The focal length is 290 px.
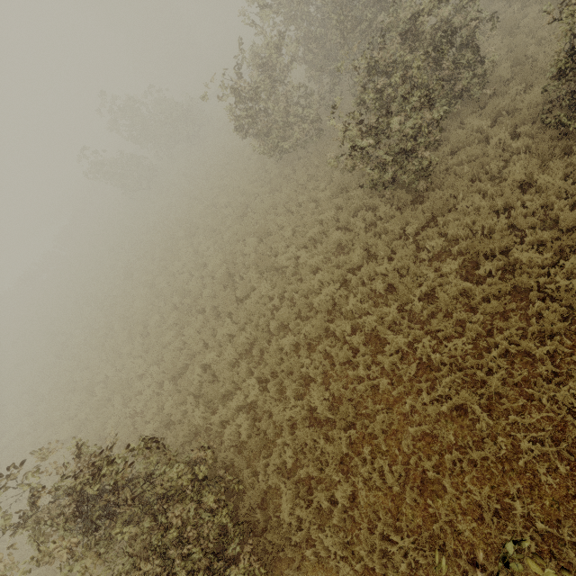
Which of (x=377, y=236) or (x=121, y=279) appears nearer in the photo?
(x=377, y=236)

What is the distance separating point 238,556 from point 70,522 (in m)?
3.95

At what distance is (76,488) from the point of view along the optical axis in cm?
489

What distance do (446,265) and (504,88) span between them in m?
7.49

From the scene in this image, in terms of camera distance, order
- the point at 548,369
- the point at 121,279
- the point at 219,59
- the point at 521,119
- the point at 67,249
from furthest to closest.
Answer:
the point at 219,59, the point at 67,249, the point at 121,279, the point at 521,119, the point at 548,369

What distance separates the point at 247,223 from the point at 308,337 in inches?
277

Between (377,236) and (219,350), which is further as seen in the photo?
(219,350)

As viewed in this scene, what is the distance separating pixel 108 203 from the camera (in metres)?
34.4

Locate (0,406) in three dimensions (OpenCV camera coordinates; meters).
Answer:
(-18.67, 7.69, 18.70)

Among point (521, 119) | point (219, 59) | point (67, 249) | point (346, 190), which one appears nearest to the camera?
point (521, 119)

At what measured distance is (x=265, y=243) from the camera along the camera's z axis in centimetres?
1324

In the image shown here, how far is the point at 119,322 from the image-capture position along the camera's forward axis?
16000mm

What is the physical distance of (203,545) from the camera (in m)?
5.77

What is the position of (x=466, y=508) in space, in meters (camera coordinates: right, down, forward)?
(3.27, 4.03, 5.27)

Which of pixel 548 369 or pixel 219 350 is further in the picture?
pixel 219 350

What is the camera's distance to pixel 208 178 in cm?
2042

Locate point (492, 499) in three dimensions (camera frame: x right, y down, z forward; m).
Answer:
(3.49, 3.61, 4.91)

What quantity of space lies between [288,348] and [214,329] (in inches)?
148

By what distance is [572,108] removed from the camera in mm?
7516

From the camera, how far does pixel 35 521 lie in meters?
5.23

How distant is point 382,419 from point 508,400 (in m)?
2.56

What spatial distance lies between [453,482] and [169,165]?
30089 mm

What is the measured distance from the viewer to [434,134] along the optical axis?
8.26 metres
